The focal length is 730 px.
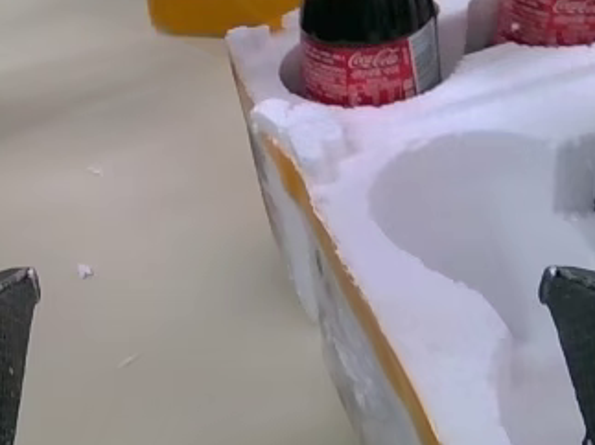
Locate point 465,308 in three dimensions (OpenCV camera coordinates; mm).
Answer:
(41, 21, 189)

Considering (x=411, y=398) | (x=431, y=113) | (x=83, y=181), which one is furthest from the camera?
(x=83, y=181)

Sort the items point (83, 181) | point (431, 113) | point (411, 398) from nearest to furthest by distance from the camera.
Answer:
point (411, 398), point (431, 113), point (83, 181)

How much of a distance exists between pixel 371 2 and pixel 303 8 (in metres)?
0.03

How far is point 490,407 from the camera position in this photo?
0.17 meters

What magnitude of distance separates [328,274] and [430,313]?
0.05 metres

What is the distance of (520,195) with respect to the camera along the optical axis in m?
0.24

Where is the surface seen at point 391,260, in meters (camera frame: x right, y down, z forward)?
(0.025, 0.010, 0.204)

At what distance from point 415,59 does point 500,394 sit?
134 millimetres

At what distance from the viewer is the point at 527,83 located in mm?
263

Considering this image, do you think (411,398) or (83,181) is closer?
(411,398)

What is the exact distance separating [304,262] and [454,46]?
0.332ft

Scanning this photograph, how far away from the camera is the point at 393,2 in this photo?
253 mm

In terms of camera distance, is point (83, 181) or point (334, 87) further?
point (83, 181)

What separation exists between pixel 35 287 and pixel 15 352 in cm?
1.4

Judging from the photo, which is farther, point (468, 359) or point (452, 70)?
point (452, 70)

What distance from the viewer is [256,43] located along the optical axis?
0.29 m

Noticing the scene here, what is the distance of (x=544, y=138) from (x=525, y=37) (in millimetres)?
59

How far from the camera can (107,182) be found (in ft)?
1.37

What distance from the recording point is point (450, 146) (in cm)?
24.9

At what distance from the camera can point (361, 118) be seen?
0.26 m

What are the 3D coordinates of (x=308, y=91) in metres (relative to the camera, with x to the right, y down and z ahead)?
(0.003, -0.049, 0.277)

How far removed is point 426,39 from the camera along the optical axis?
0.867ft
